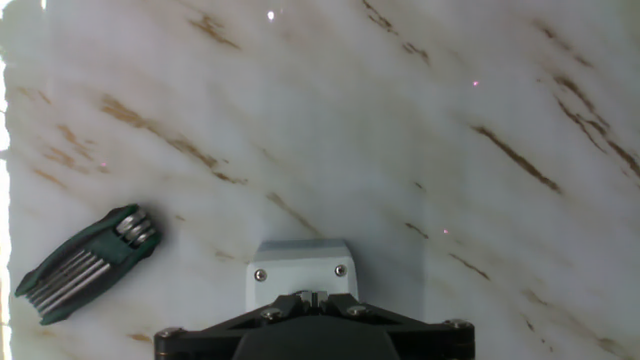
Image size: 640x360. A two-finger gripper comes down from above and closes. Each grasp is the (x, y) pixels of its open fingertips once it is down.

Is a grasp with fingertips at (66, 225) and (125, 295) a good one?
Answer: Yes

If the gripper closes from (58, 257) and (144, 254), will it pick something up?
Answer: No

